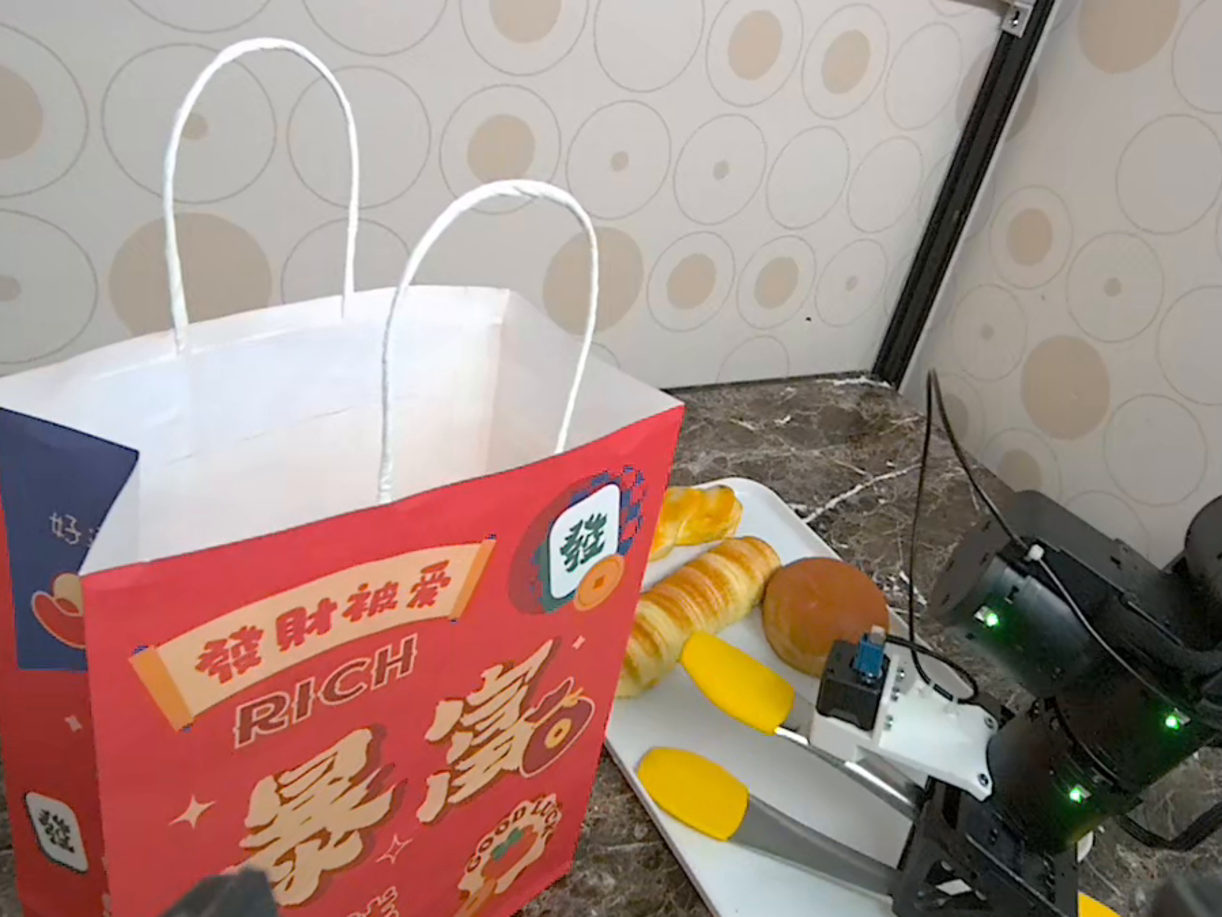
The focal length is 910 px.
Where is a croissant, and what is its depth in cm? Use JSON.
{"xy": [709, 591], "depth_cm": 65.1}
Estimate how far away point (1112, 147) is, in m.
0.918
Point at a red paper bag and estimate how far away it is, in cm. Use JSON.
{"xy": [173, 465], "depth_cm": 33.3}
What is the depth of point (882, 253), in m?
1.065
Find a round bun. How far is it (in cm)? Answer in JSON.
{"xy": [826, 602], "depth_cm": 65.9}
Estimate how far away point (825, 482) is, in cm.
86.7
